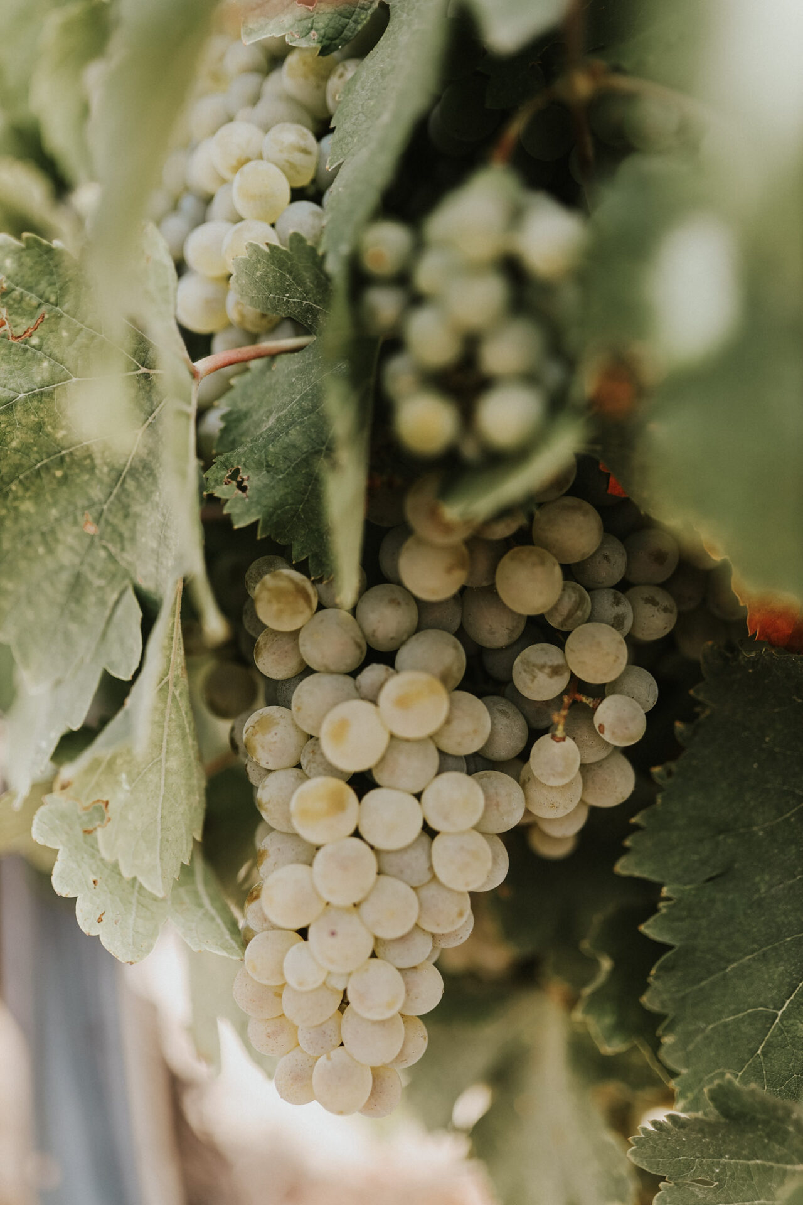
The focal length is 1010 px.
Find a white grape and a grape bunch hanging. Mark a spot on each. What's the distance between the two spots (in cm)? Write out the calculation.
White grape: at (413, 704), depth ≈ 21.0 cm
Grape bunch hanging: at (431, 757), depth ≈ 21.8 cm
Offset in the image plane ≈ 1.3 cm
Depth offset = 21.8 − 21.0 = 0.8 cm
Total distance = √(offset in the image plane² + depth offset²) = √(1.3² + 0.8²) = 1.5 cm
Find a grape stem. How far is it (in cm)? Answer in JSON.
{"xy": [248, 354], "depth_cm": 23.6}
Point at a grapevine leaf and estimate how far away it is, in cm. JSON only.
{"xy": [149, 767], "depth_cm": 23.3}
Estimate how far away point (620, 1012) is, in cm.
29.4
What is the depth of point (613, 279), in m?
0.162
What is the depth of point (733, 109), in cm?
16.8
